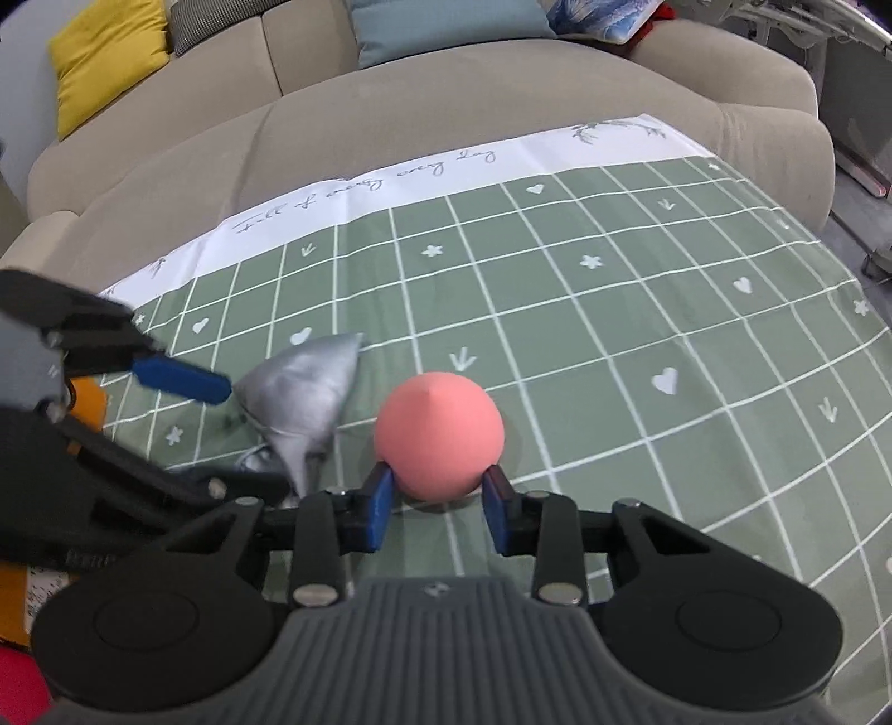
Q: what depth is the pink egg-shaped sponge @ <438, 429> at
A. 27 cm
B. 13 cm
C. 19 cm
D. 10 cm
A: B
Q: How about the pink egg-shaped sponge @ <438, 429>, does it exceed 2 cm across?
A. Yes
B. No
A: A
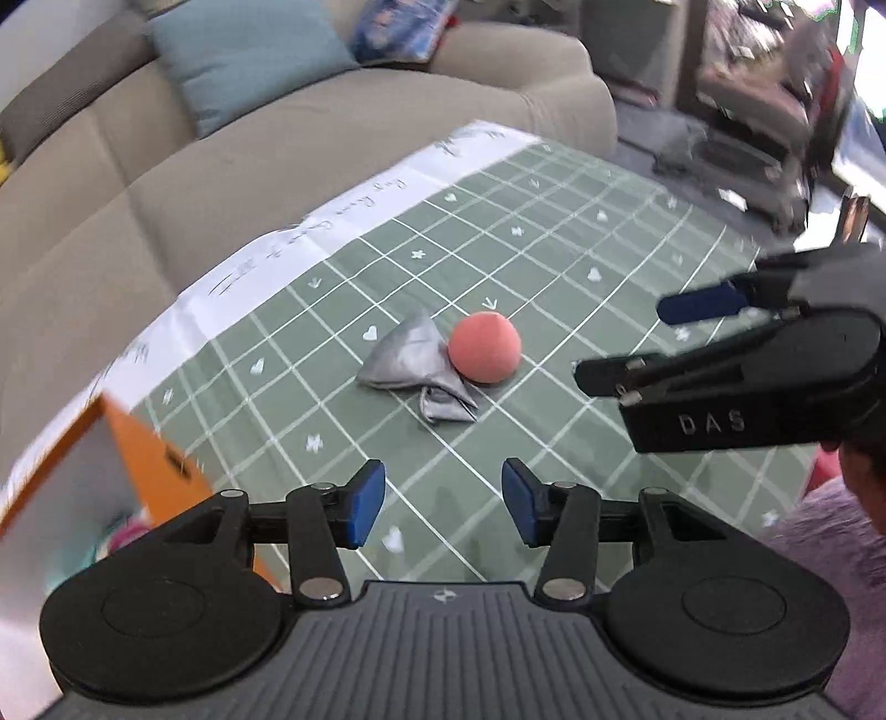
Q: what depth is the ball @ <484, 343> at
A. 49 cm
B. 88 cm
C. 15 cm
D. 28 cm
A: D
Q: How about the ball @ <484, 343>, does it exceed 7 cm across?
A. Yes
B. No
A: B
